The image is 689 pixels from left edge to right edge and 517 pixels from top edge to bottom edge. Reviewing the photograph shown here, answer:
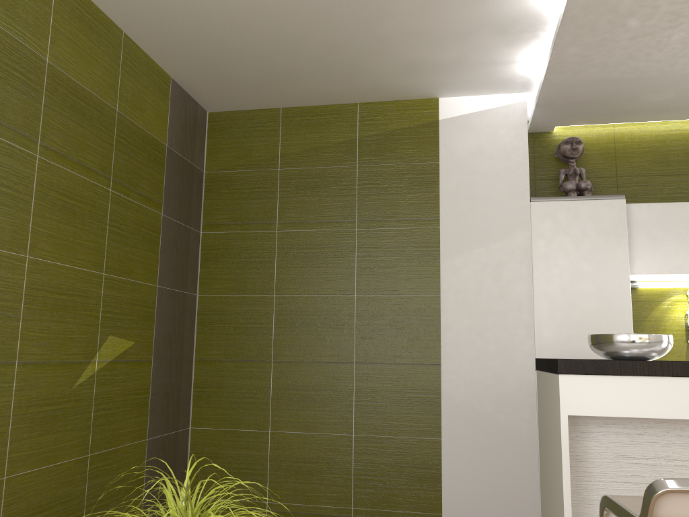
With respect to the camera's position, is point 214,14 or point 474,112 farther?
point 474,112

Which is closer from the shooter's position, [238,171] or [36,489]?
[36,489]

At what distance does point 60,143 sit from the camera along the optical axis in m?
2.57

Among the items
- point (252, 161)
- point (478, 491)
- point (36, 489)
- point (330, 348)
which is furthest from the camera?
point (252, 161)

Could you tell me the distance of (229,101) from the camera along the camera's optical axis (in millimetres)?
3900

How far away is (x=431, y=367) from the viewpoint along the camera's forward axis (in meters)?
3.54

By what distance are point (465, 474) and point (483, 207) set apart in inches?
61.6

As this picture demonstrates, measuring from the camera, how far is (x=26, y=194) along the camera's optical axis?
2.36m

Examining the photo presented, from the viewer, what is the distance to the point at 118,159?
9.86ft

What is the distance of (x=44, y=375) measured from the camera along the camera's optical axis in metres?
2.45

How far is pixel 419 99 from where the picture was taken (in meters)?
3.81

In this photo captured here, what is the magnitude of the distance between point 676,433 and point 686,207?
71.3 inches

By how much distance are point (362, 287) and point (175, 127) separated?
4.91 feet

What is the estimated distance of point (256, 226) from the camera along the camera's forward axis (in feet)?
12.8

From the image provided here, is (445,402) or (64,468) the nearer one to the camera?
(64,468)

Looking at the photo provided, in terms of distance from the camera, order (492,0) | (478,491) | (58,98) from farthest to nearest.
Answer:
(478,491)
(492,0)
(58,98)

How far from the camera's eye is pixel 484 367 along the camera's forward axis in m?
3.48

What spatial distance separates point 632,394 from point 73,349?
2271 mm

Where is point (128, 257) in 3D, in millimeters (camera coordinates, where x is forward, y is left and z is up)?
(3086, 1115, 5)

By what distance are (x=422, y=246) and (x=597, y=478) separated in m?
1.74

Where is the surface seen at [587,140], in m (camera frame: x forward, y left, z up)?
(4.04, -1.65, 0.80)

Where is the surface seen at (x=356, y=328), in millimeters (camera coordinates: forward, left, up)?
(3658, -72, -431)

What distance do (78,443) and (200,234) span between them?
1640 millimetres
